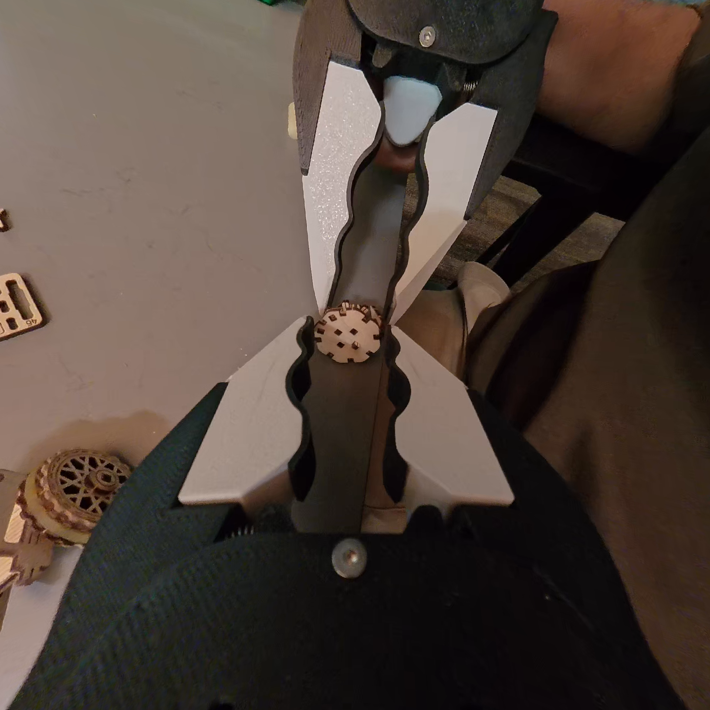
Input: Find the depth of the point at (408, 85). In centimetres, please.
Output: 13.1
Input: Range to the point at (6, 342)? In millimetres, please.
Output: 126
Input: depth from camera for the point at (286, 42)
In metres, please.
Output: 0.240
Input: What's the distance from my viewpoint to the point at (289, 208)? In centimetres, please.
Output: 18.8
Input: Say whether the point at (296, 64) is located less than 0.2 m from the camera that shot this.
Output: yep
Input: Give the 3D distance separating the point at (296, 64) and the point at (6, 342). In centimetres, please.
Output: 16.5
